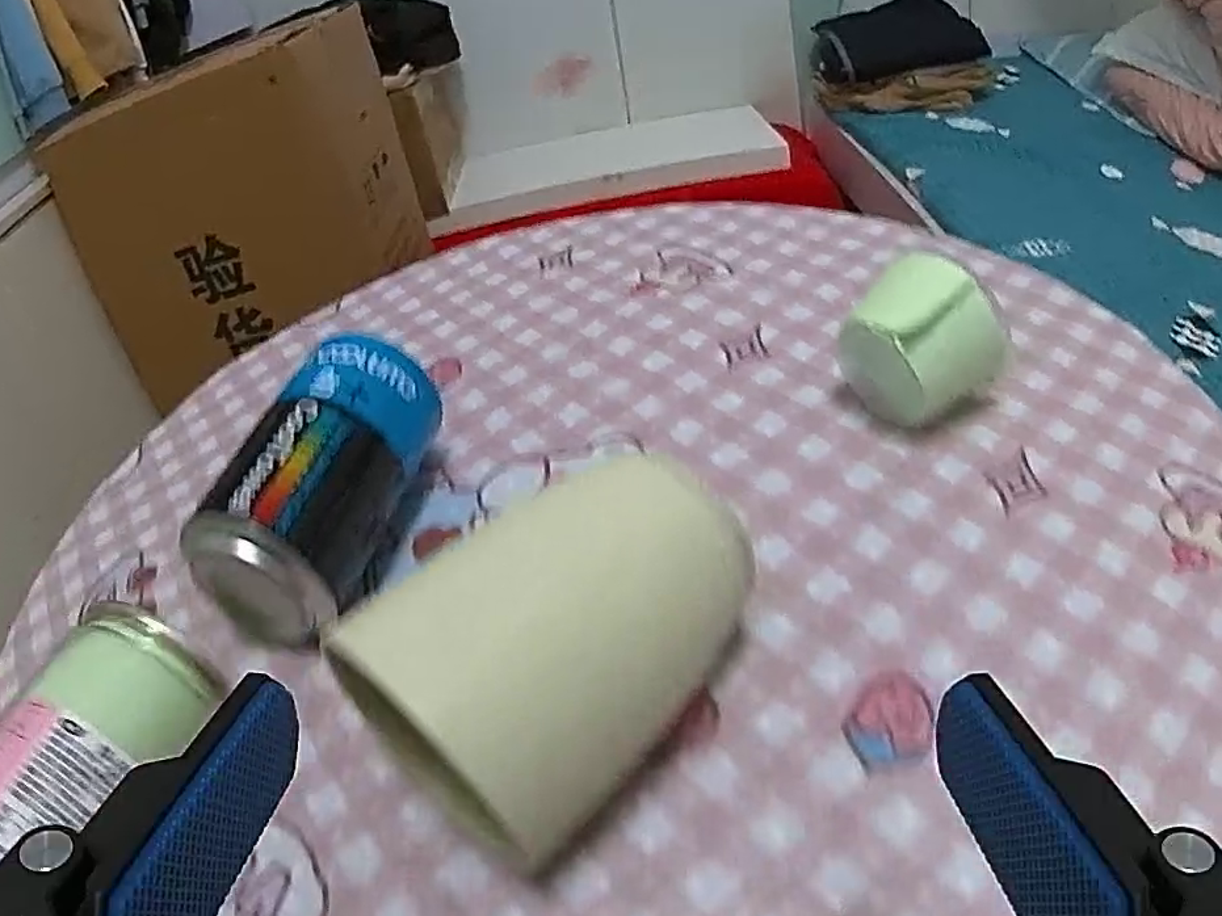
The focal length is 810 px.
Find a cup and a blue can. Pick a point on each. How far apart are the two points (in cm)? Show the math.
Cup: at (532, 664), depth ~ 17.5 cm
Blue can: at (284, 540), depth ~ 24.3 cm
Offset in the image plane ~ 9.0 cm
Depth offset = 24.3 - 17.5 = 6.8 cm
Total distance = sqrt(offset in the image plane**2 + depth offset**2) = sqrt(9.0**2 + 6.8**2) = 11.3 cm
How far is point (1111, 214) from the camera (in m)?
0.977
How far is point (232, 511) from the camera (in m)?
0.243
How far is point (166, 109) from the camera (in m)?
0.849
